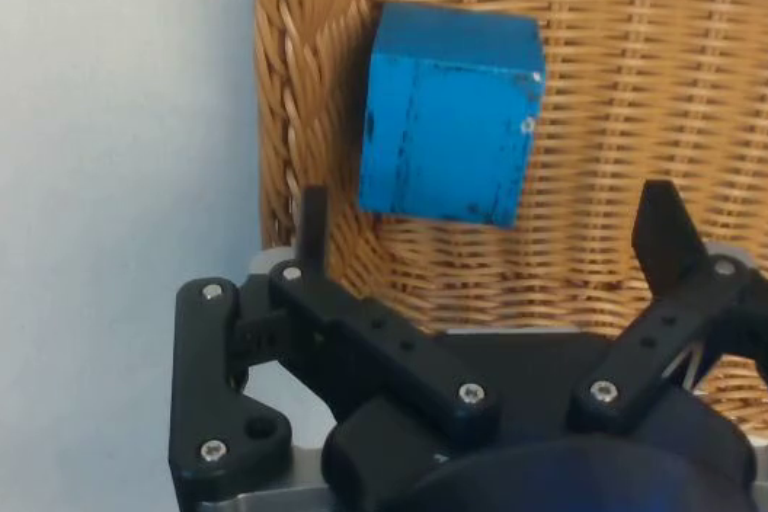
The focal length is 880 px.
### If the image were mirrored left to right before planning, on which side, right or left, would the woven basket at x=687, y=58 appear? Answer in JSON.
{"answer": "left"}

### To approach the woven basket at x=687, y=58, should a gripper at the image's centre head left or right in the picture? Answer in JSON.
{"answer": "right"}

